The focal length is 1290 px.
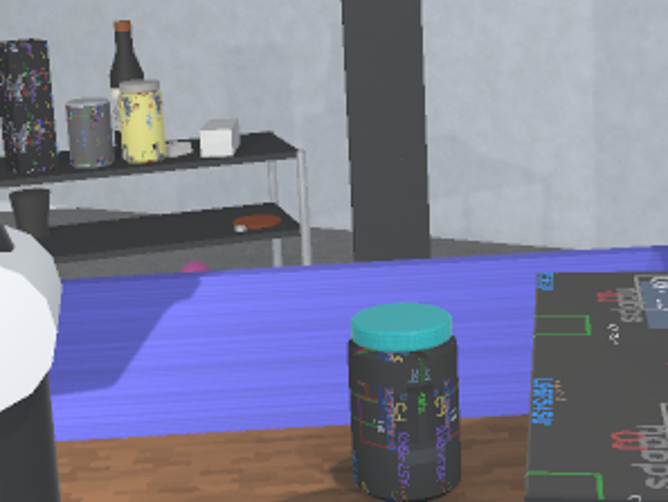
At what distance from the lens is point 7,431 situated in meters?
0.80

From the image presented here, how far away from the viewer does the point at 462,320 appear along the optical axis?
1.15 metres

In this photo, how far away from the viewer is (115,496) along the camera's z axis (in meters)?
1.00

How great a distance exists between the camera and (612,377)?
0.41 meters

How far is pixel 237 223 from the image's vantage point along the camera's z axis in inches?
90.17

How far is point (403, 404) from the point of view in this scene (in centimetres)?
94.0
